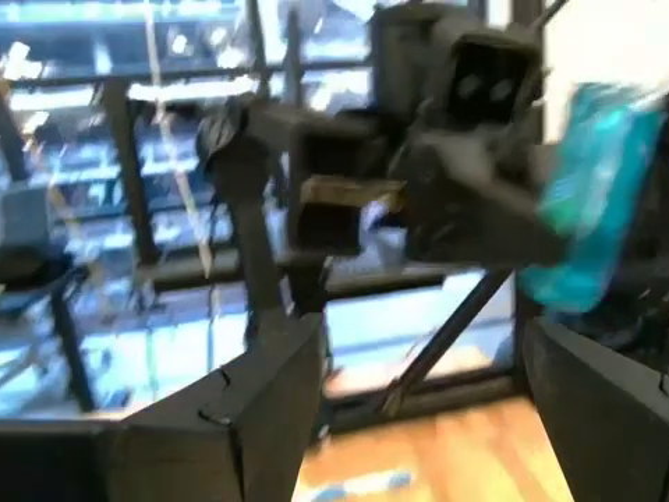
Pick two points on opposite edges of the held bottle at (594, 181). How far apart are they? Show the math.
Actual size ≈ 7.1 cm
Endpoints: (554, 308), (626, 85)
Size in the image = √((626 − 554)² + (308 − 85)²) = 234 px
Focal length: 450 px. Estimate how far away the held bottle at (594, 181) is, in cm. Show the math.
Depth = focal length × actual size ÷ size in the image = 450 × 7.1 ÷ 234 = 13.7 cm
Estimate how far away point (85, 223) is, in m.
2.904
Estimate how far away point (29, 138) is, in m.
2.755
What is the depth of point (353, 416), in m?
0.628
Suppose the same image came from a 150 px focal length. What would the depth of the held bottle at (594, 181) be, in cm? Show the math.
Depth = focal length × actual size ÷ size in the image = 150 × 7.1 ÷ 234 = 4.6 cm
